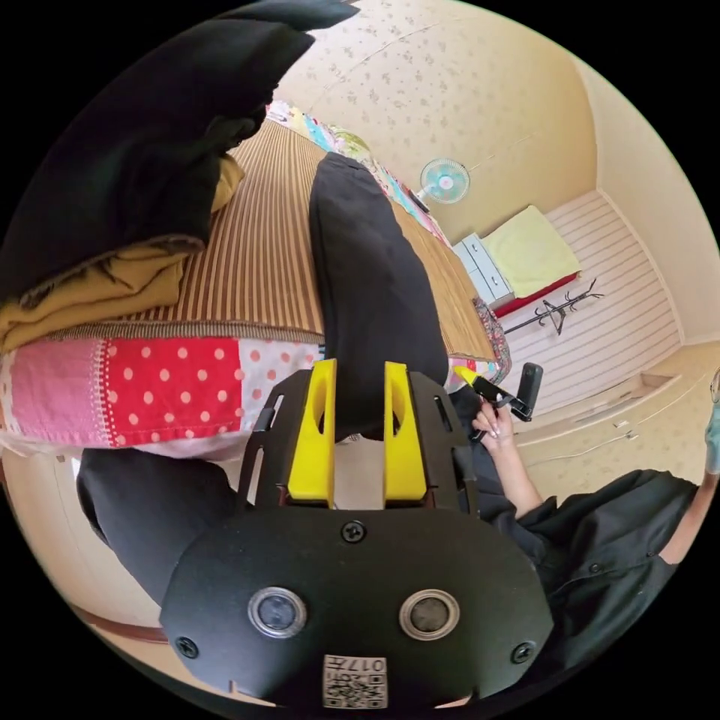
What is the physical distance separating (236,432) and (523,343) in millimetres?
3662

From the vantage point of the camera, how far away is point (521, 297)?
2.411 m

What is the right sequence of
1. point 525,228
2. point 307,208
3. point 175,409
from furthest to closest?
point 525,228 > point 307,208 > point 175,409

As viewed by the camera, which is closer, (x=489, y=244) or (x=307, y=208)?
(x=307, y=208)

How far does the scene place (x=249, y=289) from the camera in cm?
25.0

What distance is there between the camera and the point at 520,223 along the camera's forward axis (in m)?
2.172

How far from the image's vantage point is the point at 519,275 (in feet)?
7.709

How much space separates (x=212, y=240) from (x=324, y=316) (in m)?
0.219

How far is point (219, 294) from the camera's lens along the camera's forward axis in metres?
0.220

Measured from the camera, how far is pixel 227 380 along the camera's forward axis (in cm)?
21.2

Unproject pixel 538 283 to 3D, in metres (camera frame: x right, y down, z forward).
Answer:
(2.431, -1.169, 2.190)

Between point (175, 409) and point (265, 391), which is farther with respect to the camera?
point (265, 391)

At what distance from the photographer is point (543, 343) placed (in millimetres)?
2496

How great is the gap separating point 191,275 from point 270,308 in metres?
0.120

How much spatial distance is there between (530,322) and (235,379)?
3574 millimetres

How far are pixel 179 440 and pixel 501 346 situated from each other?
1636 millimetres

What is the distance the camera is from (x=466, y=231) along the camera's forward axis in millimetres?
2582

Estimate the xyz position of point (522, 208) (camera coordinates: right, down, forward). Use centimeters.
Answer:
(242.3, -242.9, 210.2)

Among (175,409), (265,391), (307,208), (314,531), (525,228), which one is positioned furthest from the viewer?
(525,228)

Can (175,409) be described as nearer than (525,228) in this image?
Yes

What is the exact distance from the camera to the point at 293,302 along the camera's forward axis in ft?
0.977

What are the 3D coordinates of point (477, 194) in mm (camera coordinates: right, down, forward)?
(1479, -2255, 1948)

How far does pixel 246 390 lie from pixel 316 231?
34.4 cm
